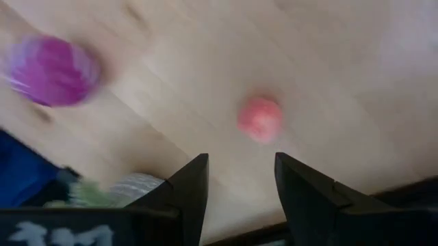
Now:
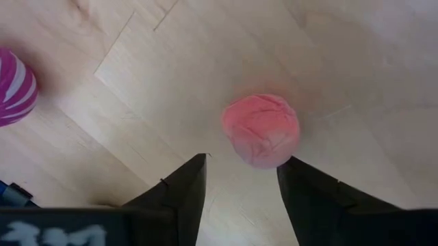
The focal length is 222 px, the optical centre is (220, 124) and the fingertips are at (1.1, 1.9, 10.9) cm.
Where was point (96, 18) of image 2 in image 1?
[147, 22]
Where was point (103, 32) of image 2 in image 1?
[152, 31]
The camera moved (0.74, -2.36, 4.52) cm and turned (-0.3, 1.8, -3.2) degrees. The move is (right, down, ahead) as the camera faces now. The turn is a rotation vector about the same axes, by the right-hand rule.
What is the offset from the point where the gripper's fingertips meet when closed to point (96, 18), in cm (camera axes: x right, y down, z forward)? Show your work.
Same point in image 1: (147, 22)
Lens distortion: small
With the camera's turn undone = (147, 22) rotated by (0.3, -1.8, 3.2) degrees = (145, 15)
Parallax in x = 145 − 96 = 49 px
Pixels from centre = 145 − 220 = -75 px
Depth = (focal length × move right − pixels from centre × move ahead) ÷ parallax = (222 × 0.74 − (-75) × 4.52) ÷ 49 = (164.28 − (-339)) ÷ 49 = 503.28 ÷ 49 = 10.3 cm
Right of the camera = (x − centre x) × depth ÷ focal length = (96 − 220) × 10.3 ÷ 222 = -5.8 cm
Down from the camera = (y − centre y) × depth ÷ focal length = (18 − 124) × 10.3 ÷ 222 = -4.9 cm
From the fingertips = (right, down, depth) − fingertips = (-5.8, -4.9, 10.3) − (1.1, 1.9, 10.9) = (-6.9, -6.8, -0.6) cm
Between the fingers? no
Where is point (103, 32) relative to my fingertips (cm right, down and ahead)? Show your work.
Same point in image 1: (152, 31)
Lens distortion: small
With the camera's turn undone = (152, 31) rotated by (0.3, -1.8, 3.2) degrees = (150, 25)
Parallax in x = 150 − 103 = 47 px
Pixels from centre = 150 − 220 = -70 px
Depth = (focal length × move right − pixels from centre × move ahead) ÷ parallax = (222 × 0.74 − (-70) × 4.52) ÷ 47 = (164.28 − (-316.4)) ÷ 47 = 480.68 ÷ 47 = 10.2 cm
Right of the camera = (x − centre x) × depth ÷ focal length = (103 − 220) × 10.2 ÷ 222 = -5.4 cm
Down from the camera = (y − centre y) × depth ÷ focal length = (32 − 124) × 10.2 ÷ 222 = -4.2 cm
From the fingertips = (right, down, depth) − fingertips = (-5.4, -4.2, 10.2) − (1.1, 1.9, 10.9) = (-6.5, -6.1, -0.7) cm
Between the fingers? no
